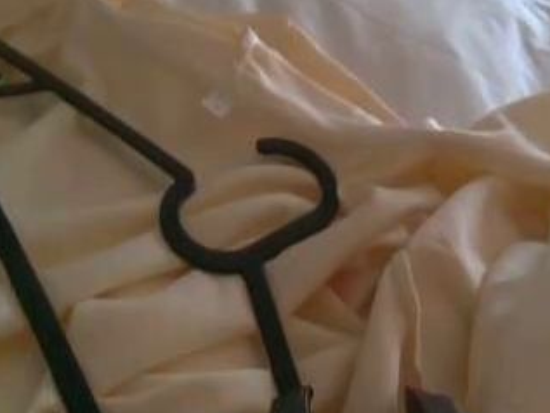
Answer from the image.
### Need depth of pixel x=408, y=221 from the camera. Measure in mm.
281 mm.

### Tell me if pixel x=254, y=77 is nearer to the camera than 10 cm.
No.

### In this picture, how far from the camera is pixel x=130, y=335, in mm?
235 mm.

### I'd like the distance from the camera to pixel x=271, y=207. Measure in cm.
29.4 cm.

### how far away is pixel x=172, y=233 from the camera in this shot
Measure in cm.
27.8 cm.

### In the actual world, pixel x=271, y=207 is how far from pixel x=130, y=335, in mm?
91 mm.

